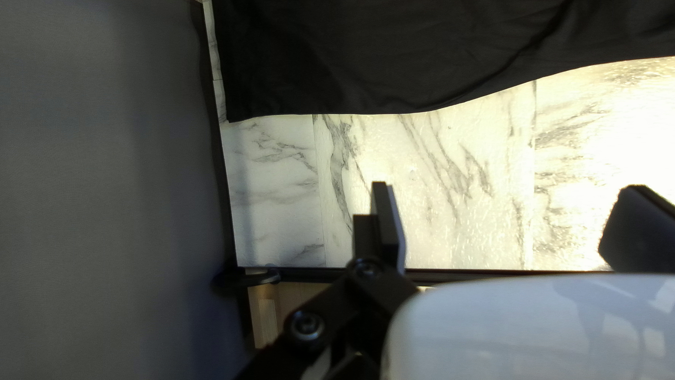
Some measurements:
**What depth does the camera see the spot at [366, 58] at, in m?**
0.534 m

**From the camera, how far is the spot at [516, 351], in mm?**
64 mm

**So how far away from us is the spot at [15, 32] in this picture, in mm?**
347 mm

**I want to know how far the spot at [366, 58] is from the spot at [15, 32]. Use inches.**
15.2 in

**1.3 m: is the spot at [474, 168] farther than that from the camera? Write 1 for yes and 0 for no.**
0

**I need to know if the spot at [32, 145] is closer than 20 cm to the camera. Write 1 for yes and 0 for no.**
0

